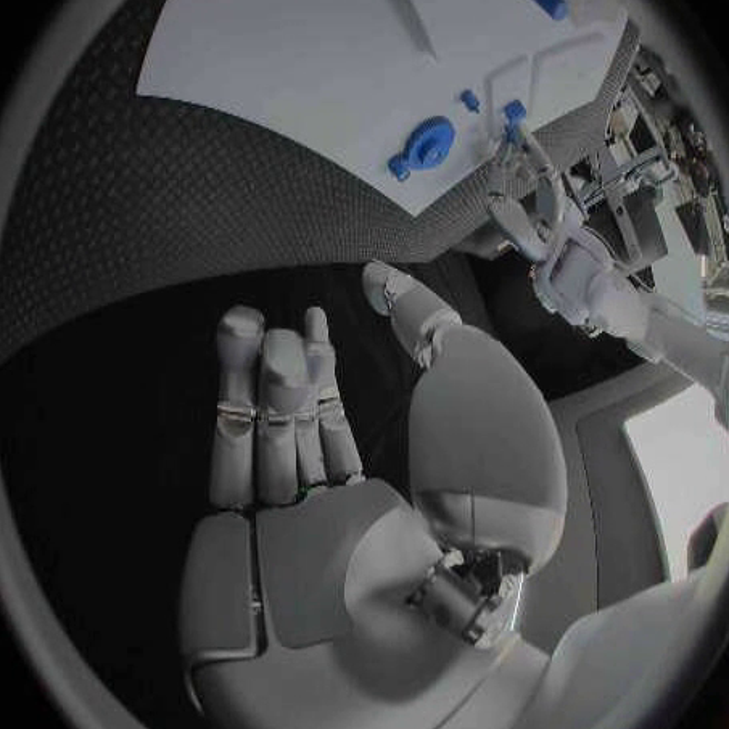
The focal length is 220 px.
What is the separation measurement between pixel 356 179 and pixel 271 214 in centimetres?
10.1

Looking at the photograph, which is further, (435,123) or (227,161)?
(435,123)

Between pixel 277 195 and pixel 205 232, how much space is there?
78 millimetres

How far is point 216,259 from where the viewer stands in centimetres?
20.0

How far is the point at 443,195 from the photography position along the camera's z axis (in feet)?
1.078

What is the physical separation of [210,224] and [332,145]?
0.128 m

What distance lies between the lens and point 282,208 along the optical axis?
197 millimetres

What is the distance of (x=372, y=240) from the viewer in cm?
38.1

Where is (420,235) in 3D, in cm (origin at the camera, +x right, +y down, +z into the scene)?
(13.5, -24.7, 46.9)

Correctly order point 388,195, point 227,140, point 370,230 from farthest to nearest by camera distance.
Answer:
point 370,230
point 388,195
point 227,140

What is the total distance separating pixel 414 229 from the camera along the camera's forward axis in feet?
1.369

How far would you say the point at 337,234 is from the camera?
303 mm

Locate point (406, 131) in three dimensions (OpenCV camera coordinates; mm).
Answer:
(42, -186, 163)

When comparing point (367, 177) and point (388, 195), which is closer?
point (367, 177)

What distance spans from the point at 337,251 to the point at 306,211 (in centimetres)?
13.4

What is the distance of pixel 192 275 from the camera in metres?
0.193

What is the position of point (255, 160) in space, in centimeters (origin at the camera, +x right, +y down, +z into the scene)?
(-8.9, -13.1, 12.9)

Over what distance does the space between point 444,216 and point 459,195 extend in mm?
69

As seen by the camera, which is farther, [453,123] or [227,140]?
[453,123]

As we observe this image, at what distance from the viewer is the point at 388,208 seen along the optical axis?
0.300 meters

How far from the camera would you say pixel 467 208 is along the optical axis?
422 millimetres

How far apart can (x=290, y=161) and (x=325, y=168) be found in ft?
0.132

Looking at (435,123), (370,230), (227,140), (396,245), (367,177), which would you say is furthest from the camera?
(396,245)
